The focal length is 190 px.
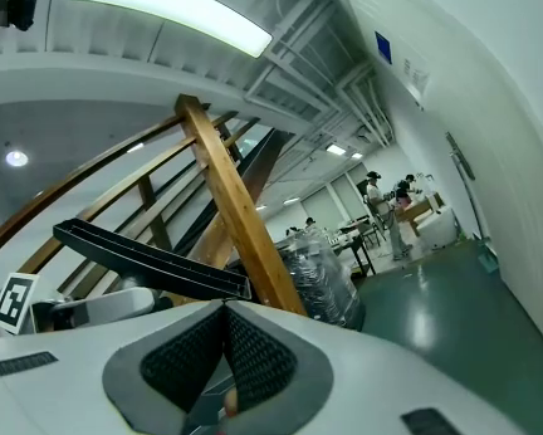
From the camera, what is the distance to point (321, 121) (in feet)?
8.83

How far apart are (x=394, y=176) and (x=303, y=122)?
3.86 meters

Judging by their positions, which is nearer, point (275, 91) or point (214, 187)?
point (214, 187)

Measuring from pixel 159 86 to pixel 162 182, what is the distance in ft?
5.03

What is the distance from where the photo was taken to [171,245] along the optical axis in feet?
6.49

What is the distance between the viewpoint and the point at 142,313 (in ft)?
0.42

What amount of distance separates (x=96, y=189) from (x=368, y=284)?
12.051 ft

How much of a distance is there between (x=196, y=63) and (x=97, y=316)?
1.73 meters

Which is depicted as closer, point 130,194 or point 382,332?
point 382,332

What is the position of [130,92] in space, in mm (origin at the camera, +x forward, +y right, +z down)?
(857, -883, -824)

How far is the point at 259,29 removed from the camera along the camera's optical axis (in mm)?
882

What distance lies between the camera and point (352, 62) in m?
1.78

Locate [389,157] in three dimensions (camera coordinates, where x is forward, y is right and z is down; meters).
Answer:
(4.994, 3.350, -1.589)

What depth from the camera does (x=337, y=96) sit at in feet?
7.66

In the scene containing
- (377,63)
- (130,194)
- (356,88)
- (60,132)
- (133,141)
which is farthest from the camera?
(356,88)

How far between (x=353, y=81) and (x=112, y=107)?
2639mm

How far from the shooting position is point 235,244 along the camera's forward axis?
3.490ft

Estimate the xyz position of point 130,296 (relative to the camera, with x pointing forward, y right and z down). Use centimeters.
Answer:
(12.8, -11.7, 7.1)

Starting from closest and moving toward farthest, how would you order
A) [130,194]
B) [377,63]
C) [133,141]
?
[133,141]
[377,63]
[130,194]

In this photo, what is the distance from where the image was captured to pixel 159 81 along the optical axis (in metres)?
0.92

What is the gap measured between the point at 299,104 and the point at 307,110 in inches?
9.19

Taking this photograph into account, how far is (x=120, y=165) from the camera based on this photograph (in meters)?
1.87

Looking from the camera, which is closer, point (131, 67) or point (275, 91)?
point (131, 67)
